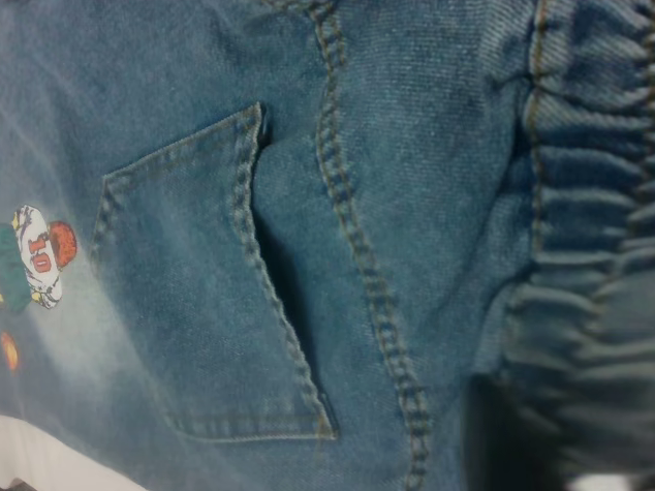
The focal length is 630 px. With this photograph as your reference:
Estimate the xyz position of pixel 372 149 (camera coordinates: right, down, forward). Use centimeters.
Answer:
(1.1, -2.4, 15.7)

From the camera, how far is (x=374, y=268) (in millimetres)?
172

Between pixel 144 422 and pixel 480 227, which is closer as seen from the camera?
pixel 480 227

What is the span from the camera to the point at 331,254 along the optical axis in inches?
7.44

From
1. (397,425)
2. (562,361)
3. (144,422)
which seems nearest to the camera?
(562,361)

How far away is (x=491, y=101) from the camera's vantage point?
0.453 feet

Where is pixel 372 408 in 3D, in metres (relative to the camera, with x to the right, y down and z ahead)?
(0.014, 0.050, 0.192)

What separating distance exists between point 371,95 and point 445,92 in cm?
2.1

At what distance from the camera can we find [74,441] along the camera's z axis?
36.2 cm

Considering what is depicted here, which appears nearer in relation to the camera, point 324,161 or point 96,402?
point 324,161

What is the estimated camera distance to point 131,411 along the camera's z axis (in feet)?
1.012

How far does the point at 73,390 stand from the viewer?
354 millimetres

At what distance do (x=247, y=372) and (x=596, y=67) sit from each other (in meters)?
0.161

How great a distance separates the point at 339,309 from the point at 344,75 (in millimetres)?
71

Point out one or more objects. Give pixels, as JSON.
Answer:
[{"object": "back pocket", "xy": [203, 298]}, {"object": "puckered waistband", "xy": [586, 203]}]

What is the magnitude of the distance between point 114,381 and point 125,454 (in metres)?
0.037

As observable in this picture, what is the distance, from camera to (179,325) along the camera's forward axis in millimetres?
261

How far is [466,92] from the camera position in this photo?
0.459ft
